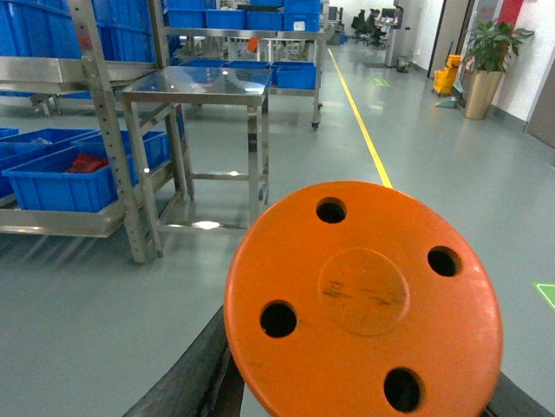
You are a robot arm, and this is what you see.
Report the depth value at the spot at pixel 31,177. Give it in meters. Round it.

1.3

depth of the spot at pixel 157,110
Give it in meters. Round it.

1.6

closest to cam between the round orange disc at 364,300 and the spot at pixel 163,177?

round orange disc at 364,300

The spot at pixel 395,198 and the spot at pixel 65,43: which is further from the camera?

spot at pixel 65,43

